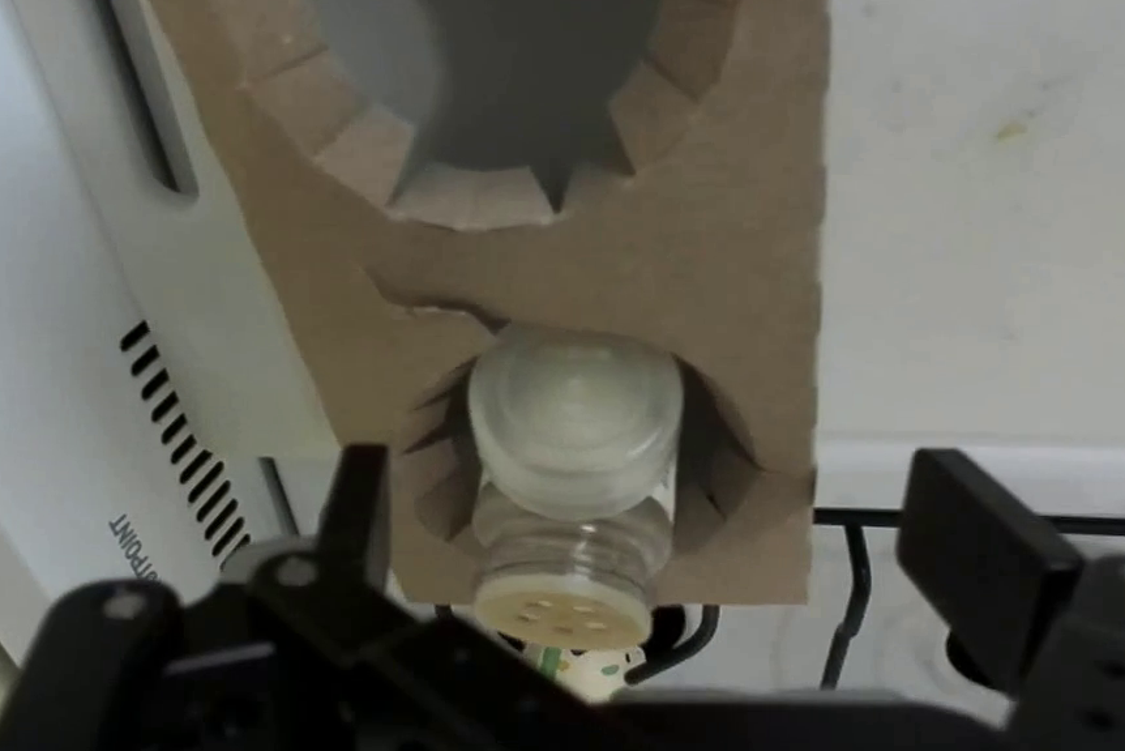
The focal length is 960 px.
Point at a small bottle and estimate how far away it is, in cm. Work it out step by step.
Pixel: (574, 392)
Edges: (482, 482), (672, 497)
Apparent size = √((672 - 482)² + (497 - 482)²) = 191 px
Actual size ≈ 4.3 cm
Distance = focal length · actual size / apparent size = 960 · 4.3 / 191 = 21.6 cm
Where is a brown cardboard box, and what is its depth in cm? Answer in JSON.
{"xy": [418, 251], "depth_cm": 18.1}
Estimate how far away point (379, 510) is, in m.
0.14
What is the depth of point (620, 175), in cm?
16.8
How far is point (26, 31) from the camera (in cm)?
25.4
